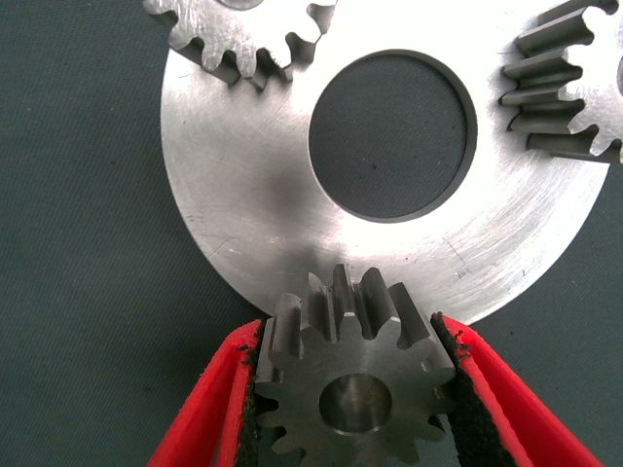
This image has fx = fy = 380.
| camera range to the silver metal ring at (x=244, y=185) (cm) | 11.5 |
